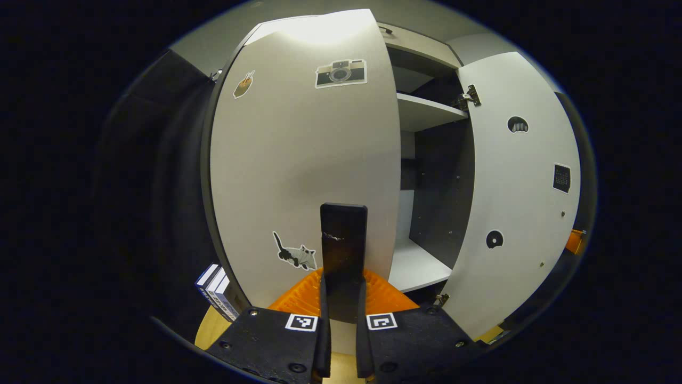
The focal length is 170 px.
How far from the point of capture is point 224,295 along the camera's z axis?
11.3cm

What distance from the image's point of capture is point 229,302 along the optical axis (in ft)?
0.387

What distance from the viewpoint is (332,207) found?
0.335 ft
